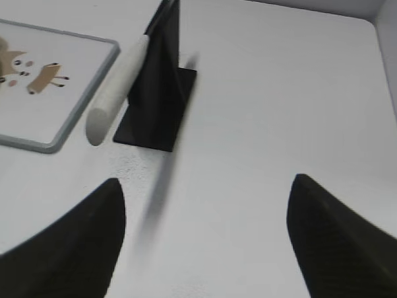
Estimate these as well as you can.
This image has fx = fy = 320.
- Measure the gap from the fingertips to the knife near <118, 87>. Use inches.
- Distance is 7.2 inches.
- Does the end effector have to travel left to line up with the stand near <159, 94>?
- Yes
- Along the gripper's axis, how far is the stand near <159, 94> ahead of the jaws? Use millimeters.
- Roughly 291 millimeters ahead of the tips.
